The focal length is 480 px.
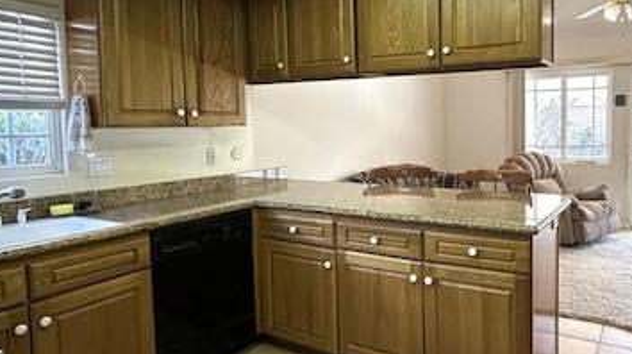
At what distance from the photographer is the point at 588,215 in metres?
4.45

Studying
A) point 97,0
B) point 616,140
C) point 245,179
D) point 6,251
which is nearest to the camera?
point 6,251

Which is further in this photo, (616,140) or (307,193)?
(616,140)

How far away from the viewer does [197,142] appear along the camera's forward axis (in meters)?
3.30

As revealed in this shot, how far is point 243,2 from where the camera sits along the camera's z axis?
3218 millimetres

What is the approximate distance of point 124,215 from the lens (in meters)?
2.61

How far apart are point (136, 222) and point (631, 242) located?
467 cm

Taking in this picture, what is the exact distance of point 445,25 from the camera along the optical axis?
7.62 ft

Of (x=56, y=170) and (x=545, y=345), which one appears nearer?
(x=545, y=345)

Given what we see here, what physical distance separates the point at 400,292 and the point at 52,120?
199cm

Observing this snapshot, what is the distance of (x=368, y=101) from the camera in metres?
5.07

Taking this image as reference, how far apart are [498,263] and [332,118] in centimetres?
275

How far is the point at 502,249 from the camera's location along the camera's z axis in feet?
6.39

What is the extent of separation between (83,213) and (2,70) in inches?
29.6

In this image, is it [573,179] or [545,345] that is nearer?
[545,345]

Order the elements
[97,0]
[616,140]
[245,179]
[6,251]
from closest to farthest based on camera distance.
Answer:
[6,251] → [97,0] → [245,179] → [616,140]

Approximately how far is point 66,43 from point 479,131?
508cm

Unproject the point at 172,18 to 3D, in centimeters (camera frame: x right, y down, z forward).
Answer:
(-76, -88, 284)

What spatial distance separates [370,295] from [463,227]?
0.65 meters

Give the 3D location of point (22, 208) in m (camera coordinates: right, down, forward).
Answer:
(-1.32, 0.13, 2.60)

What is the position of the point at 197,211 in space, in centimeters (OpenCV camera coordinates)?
(-56, 17, 260)

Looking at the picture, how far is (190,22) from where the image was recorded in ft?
9.63

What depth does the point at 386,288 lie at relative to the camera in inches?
93.4
